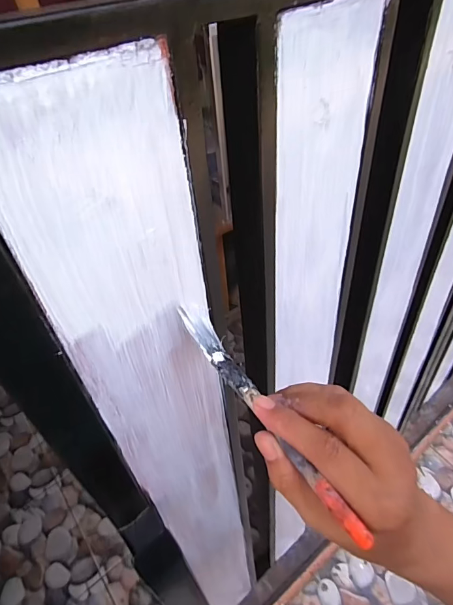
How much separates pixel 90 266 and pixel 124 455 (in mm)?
169

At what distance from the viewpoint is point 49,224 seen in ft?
0.580

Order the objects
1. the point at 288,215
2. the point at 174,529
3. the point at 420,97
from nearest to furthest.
the point at 288,215 < the point at 420,97 < the point at 174,529

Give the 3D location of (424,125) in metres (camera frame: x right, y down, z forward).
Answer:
(0.179, -0.159, 0.354)

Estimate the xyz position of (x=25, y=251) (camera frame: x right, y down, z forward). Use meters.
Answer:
(-0.090, -0.023, 0.175)

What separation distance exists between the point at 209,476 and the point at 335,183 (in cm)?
31.7

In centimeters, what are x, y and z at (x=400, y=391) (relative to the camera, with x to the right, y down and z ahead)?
(40.5, 20.8, 91.4)

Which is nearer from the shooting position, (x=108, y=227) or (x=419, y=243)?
(x=108, y=227)

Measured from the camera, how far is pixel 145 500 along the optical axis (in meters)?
0.358

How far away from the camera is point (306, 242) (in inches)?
12.71

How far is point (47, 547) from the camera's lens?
1338mm

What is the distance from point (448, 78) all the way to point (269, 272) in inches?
9.20

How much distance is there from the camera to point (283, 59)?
0.217m

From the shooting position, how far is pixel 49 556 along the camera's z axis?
1321 mm

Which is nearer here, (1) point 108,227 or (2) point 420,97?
(1) point 108,227

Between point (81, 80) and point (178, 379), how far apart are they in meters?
0.204

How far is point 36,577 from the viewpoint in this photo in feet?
4.219

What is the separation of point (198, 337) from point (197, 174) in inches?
4.14

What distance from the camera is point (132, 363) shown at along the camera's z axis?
256 millimetres

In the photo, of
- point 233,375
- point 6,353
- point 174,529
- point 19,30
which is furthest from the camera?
point 174,529

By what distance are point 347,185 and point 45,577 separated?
1.550 meters

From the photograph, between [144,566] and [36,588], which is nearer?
[144,566]

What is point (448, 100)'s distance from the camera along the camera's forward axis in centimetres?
36.0
